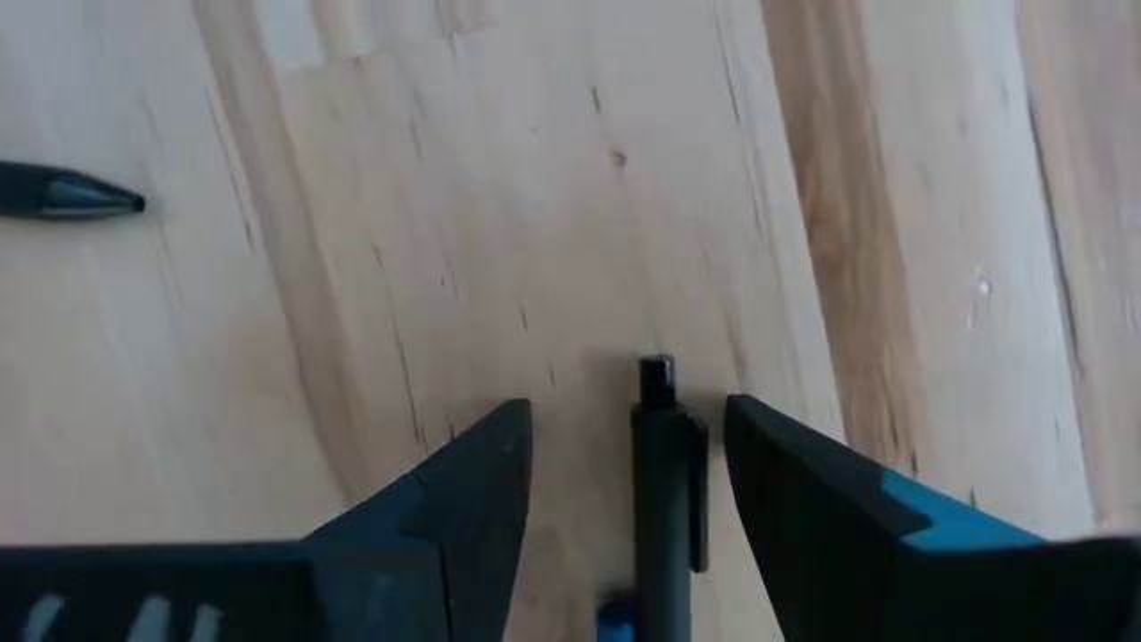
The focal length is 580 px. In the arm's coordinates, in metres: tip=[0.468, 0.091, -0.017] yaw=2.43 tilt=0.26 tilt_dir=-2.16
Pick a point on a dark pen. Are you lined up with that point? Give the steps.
Dark pen: at (664, 482)
Going straight down, the gripper lands at: (638, 420)
Gap right in the picture ≈ 0.003 m
Gap up in the picture ≈ -0.005 m
Picture right, in the arm's axes = (cos(yaw), sin(yaw)) = (cos(2.43), sin(2.43)) = (-0.757, 0.653)
Picture up, in the arm's axes = (-sin(yaw), cos(yaw)) = (-0.653, -0.757)
Move = gap right × picture right + gap up × picture up = 0.003 × (-0.757, 0.653) + (-0.005) × (-0.653, -0.757) = (0.001, 0.006) m
Target = tip + move = (0.468, 0.091) + (0.001, 0.006) = (0.469, 0.097) m
Length of the move = √(0.001² + 0.006²) = 0.006 m
Lined up (within 0.02 m)? 0.006 < 0.02, so yes
